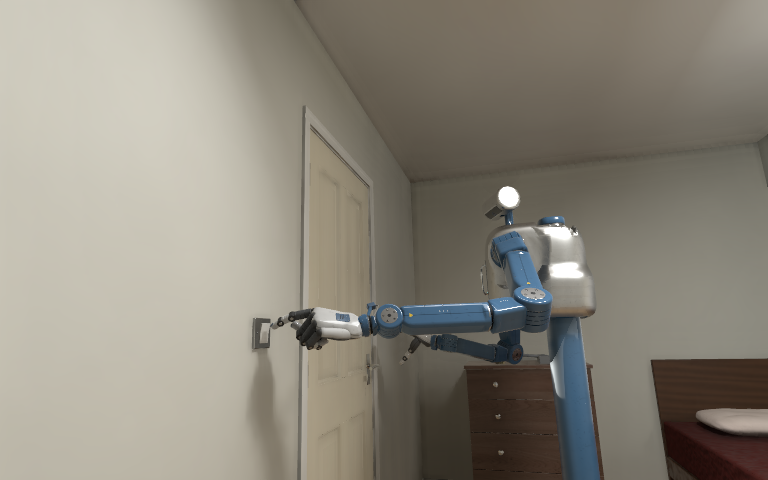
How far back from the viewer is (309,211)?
1.633 metres

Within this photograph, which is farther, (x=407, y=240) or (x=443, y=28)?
(x=407, y=240)

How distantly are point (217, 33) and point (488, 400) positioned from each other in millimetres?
2571

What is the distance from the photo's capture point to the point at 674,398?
9.309ft

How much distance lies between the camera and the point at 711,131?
113.31 inches

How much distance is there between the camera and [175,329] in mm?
913

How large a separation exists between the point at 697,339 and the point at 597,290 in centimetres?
69.1

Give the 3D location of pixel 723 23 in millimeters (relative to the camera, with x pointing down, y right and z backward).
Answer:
(-936, 1468, -1841)

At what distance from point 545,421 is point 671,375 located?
37.93 inches

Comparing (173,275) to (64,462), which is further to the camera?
(173,275)

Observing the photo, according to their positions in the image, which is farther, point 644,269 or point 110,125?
point 644,269

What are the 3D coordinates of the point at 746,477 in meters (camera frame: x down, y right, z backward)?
(1.034, 1.578, -1.853)

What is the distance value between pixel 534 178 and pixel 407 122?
1.355m

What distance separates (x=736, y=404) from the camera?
2743mm

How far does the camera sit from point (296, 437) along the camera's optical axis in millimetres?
1386

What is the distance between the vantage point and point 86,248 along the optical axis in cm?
73.0

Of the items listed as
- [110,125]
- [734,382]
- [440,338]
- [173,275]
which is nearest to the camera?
[110,125]

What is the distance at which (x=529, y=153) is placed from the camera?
3.157 m

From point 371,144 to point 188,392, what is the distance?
1.910 meters

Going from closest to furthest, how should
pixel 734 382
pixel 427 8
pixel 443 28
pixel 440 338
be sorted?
1. pixel 427 8
2. pixel 443 28
3. pixel 440 338
4. pixel 734 382

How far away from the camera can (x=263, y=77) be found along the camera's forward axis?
1.370 meters

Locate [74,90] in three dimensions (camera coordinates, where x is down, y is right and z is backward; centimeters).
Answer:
(-25.7, -53.3, -73.3)

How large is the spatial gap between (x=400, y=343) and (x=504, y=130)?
1.570 metres
